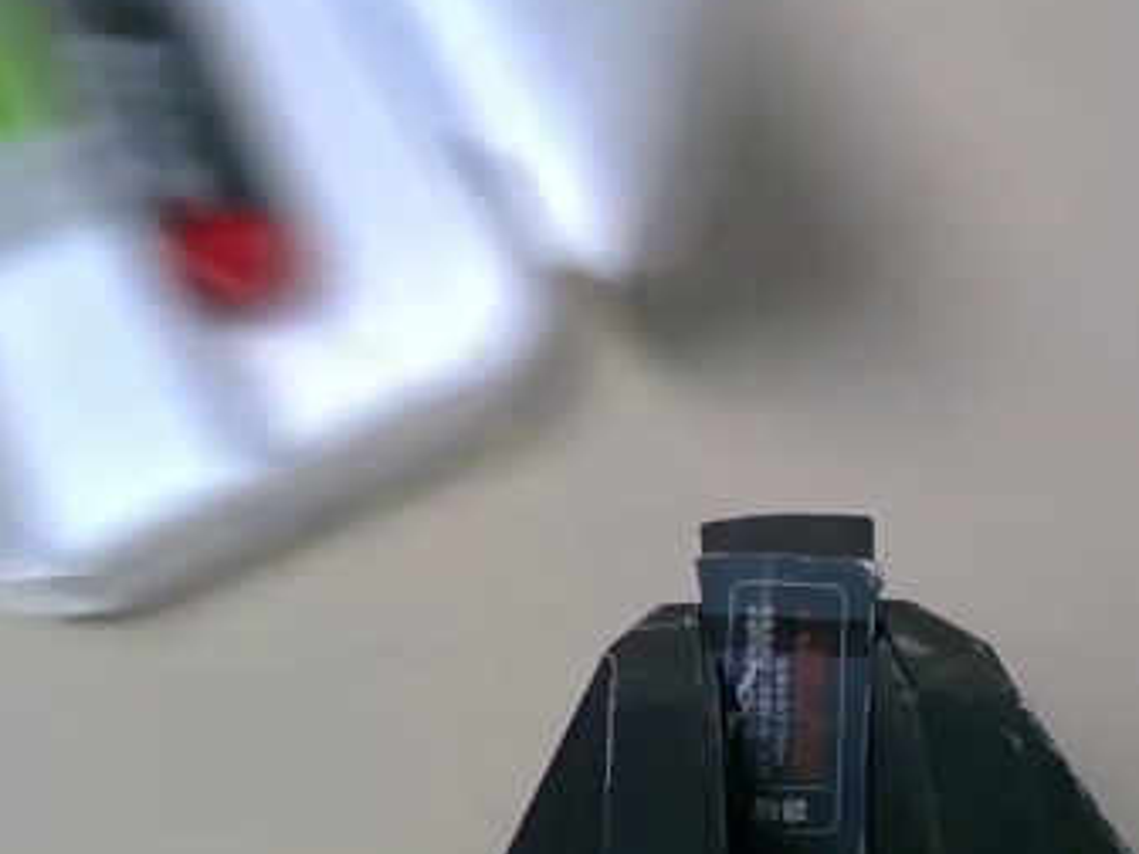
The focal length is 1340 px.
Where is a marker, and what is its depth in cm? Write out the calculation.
Position in the image: (133, 52)
Opposite edges: (70, 58), (171, 11)
Size in pixels = √((171 − 70)² + (58 − 11)²) = 111 px
Physical size ≈ 1.7 cm
Depth = focal length × physical size / size in pixels = 1340 × 1.7 / 111 = 20.5 cm
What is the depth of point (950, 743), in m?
0.095
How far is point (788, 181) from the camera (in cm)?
20.6
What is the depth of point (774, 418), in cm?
19.5
